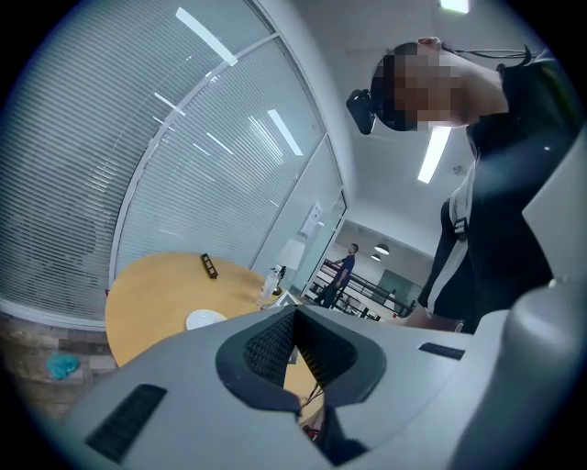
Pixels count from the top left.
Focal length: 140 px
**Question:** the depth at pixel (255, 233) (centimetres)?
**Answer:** Approx. 120.5 centimetres.

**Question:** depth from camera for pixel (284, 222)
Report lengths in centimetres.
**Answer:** Approx. 145.9 centimetres.

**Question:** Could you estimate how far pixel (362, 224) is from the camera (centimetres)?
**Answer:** Approx. 299.5 centimetres.

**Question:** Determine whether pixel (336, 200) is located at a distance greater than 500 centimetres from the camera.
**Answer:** No.

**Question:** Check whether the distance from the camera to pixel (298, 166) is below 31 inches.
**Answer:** No.

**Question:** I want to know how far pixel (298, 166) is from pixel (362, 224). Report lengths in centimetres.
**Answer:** Approx. 236.5 centimetres.

